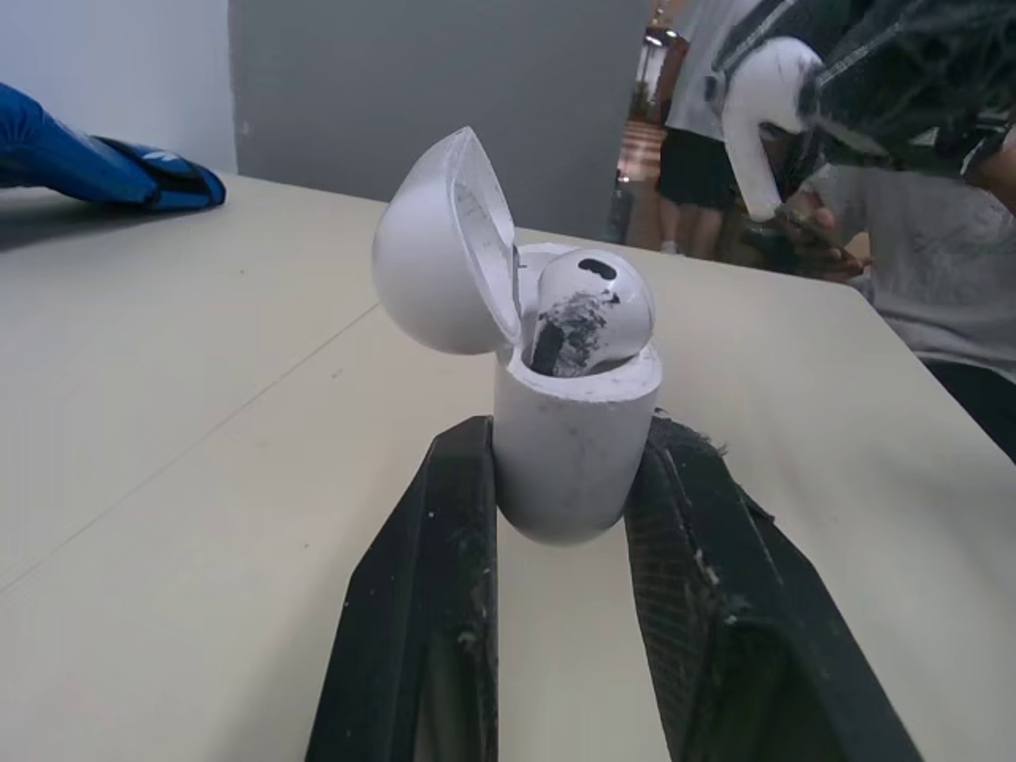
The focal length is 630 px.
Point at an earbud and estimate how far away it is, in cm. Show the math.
Position in the image: (597, 313)
Opposite edges: (589, 374), (601, 252)
Span in the image = sqrt((601 - 589)**2 + (374 - 252)**2) = 123 px
True span ~ 1.5 cm
Distance from the camera = focal length * true span / span in the image = 630 * 1.5 / 123 = 7.7 cm
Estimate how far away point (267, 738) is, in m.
0.155
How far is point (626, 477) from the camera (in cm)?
7.7
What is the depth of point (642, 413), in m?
0.072
